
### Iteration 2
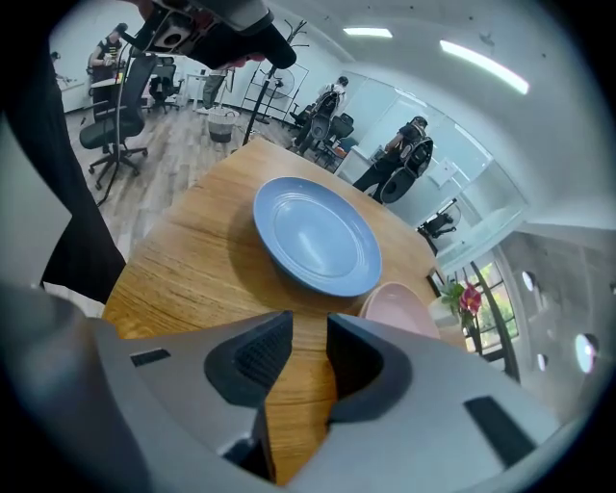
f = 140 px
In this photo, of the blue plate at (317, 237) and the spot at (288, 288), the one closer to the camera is the spot at (288, 288).
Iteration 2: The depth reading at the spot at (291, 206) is two hundred fifty-seven millimetres.

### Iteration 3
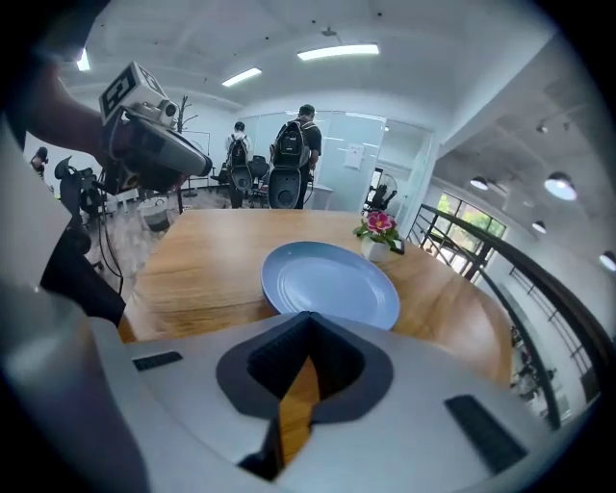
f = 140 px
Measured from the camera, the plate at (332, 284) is two hundred ninety-four millimetres away.
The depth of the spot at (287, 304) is two hundred thirty-one millimetres.
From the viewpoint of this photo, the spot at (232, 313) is two hundred two millimetres away.
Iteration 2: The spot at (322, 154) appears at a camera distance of three thousand one hundred forty millimetres.
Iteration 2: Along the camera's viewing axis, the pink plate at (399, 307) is two hundred thirty-five millimetres out.
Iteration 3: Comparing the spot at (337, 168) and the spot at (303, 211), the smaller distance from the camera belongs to the spot at (303, 211).
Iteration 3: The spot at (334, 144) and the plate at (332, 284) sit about three thousand two hundred forty-seven millimetres from each other.
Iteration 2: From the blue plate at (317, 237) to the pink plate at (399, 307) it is two hundred four millimetres.
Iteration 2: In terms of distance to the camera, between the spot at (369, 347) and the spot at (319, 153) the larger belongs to the spot at (319, 153).
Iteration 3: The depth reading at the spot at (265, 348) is sixty-four millimetres.
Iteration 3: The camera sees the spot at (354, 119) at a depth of two thousand two hundred seventy-seven millimetres.
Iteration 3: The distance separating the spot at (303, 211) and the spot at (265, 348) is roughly seven hundred thirty-one millimetres.
